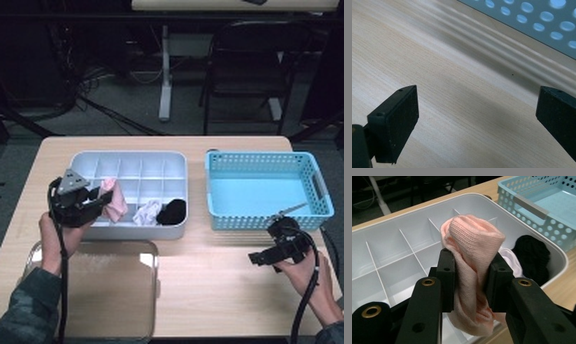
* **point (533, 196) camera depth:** 46.2 centimeters.
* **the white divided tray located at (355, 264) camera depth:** 27.3 centimeters.
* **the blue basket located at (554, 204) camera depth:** 45.1 centimeters.
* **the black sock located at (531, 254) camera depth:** 23.4 centimeters.
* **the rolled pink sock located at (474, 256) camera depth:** 8.6 centimeters.
